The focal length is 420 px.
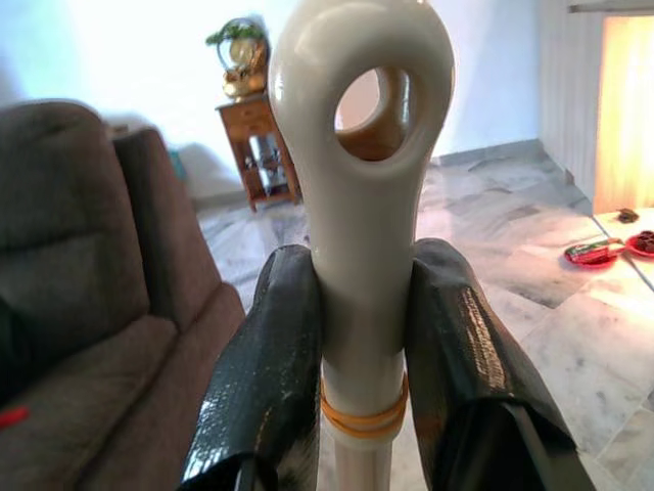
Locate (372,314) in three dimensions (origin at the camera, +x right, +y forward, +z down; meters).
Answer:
(0.008, 0.083, 0.014)

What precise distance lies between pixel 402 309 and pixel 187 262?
81.4cm

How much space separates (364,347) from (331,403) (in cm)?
2.0

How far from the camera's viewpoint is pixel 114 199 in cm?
74.0

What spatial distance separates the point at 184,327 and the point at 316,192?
80.7cm

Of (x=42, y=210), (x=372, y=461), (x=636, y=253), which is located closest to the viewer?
(x=372, y=461)

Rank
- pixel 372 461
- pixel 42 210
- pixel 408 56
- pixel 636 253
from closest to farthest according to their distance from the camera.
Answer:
pixel 408 56 → pixel 372 461 → pixel 42 210 → pixel 636 253

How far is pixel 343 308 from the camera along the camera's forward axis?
81mm

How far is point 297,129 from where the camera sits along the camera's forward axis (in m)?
0.065

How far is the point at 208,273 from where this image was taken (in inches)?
35.40

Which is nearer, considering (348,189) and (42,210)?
(348,189)

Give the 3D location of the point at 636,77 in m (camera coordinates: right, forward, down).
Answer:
(1.021, 1.391, -0.560)

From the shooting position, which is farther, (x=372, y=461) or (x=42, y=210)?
(x=42, y=210)

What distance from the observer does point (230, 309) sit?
3.065 ft

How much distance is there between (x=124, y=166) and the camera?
77.0 centimetres

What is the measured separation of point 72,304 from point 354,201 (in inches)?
32.68

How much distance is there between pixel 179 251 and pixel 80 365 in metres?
0.262

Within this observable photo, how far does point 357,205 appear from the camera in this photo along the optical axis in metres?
0.069

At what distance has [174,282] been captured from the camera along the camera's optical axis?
31.91 inches

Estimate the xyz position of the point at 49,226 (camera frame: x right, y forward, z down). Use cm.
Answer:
(-49.6, 73.3, -3.2)

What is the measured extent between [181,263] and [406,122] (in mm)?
823

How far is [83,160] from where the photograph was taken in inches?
28.43
